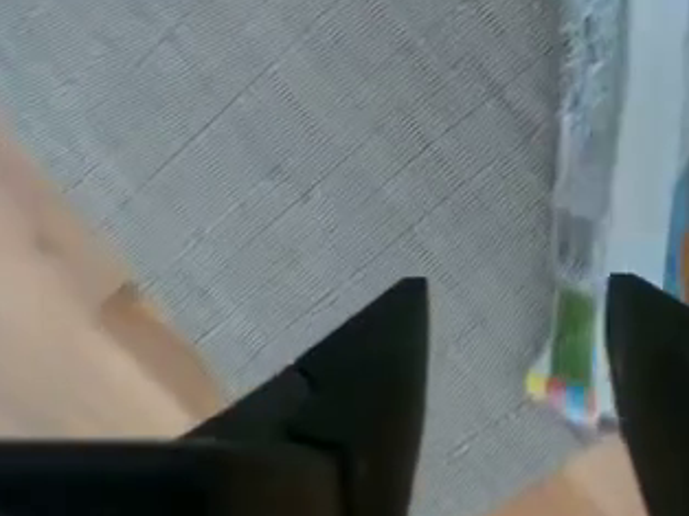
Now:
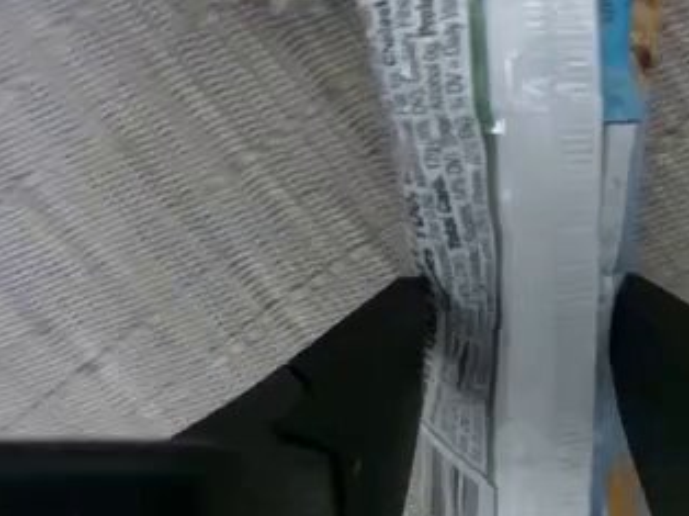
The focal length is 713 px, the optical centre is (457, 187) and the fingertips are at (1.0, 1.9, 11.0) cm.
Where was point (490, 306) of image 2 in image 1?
[611, 101]
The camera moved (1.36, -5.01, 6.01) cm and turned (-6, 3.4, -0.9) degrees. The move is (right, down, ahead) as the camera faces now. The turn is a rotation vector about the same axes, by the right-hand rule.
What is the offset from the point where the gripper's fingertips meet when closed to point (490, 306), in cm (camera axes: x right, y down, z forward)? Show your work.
In image 1: (611, 101)
Lens distortion: small
Corrected for the turn = (611, 101) rotated by (6, -3.4, 0.9) degrees = (571, 28)
Disparity in y = 28 - 306 = -278 px
Pixels from centre = 28 - 187 = -159 px
Depth = (focal length * move down - pixels from centre * move ahead) / disparity = (713 * (-5.01) - (-159) * 6.01) / (-278) = (-3572.13 - (-955.59)) / (-278) = -2616.54 / (-278) = 9.4 cm
Right of the camera = (x - centre x) * depth / focal length = (490 - 457) * 9.4 / 713 = 0.4 cm
Down from the camera = (y - centre y) * depth / focal length = (306 - 187) * 9.4 / 713 = 1.6 cm
From the fingertips = (right, down, depth) - fingertips = (0.4, 1.6, 9.4) - (1.0, 1.9, 11.0) = (-0.6, -0.3, -1.6) cm
Between the fingers? yes
